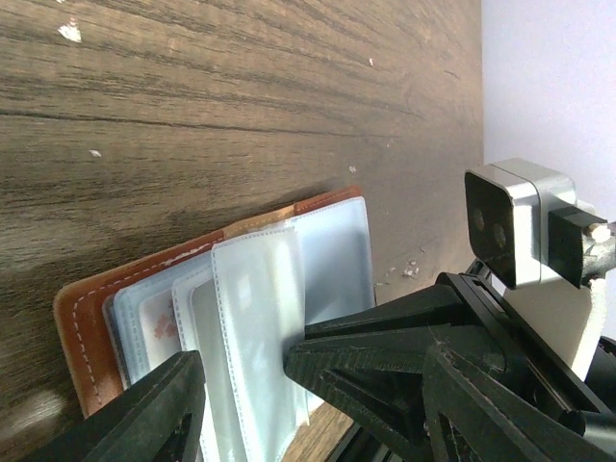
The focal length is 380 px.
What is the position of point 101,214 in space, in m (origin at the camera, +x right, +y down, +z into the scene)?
(-0.058, -0.006, 0.103)

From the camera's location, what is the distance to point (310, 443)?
7.71 inches

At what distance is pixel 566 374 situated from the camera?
13.2cm

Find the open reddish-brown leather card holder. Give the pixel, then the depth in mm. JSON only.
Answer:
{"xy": [82, 319], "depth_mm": 92}

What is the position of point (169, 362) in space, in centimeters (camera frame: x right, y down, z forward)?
(-3.2, 2.9, 8.4)

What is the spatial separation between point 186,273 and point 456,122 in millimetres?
433

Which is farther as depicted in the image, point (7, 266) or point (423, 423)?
point (423, 423)

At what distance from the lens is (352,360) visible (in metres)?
0.150

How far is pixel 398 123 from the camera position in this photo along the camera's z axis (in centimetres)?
29.4

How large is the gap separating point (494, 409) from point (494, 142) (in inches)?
26.65

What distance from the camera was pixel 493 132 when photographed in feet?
2.111

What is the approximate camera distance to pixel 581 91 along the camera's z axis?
1.872 ft

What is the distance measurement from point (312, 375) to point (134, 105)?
11.9 centimetres

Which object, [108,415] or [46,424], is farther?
[46,424]

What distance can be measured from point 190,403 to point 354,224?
0.125 meters

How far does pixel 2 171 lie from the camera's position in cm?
8.5

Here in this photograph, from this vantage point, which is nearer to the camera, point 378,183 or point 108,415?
point 108,415

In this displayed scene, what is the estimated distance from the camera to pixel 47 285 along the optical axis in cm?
9.2
